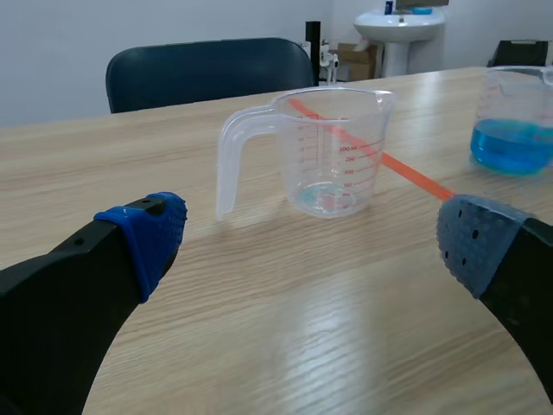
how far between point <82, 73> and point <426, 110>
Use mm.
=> 1738 mm.
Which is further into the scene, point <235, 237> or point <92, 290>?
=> Point <235, 237>.
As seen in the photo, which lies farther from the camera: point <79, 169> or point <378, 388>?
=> Point <79, 169>.
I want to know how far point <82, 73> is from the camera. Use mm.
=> 1661 mm.
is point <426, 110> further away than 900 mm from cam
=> No.
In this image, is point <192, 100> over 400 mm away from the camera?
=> Yes.
